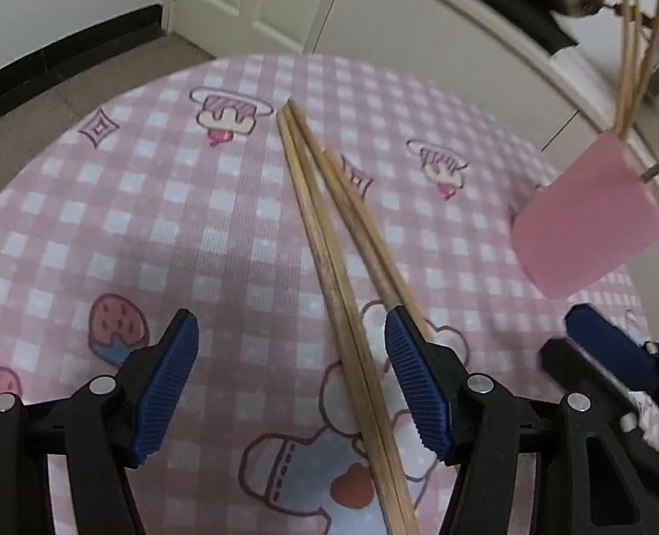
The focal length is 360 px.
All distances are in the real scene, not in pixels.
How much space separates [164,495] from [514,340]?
201mm

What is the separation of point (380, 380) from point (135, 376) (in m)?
0.11

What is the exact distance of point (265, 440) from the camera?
13.3 cm

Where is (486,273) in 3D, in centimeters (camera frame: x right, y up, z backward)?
(10.0, -0.6, -21.7)

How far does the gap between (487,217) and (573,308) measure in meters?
0.12

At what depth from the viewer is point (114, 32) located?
1.07m

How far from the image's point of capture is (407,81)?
0.29 metres

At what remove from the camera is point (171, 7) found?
1.15m

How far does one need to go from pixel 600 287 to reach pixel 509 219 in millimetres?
130

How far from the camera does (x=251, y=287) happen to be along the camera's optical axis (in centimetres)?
16.0

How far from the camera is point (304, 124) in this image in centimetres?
21.4

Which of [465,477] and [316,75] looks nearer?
[465,477]

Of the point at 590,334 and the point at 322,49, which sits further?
the point at 322,49

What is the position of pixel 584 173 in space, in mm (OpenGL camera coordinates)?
(163, 52, -183)

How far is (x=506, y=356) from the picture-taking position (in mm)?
194

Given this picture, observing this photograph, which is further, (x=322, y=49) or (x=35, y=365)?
(x=322, y=49)

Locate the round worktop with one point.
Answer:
[66, 211]

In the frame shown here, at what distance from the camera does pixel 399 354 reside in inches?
4.31
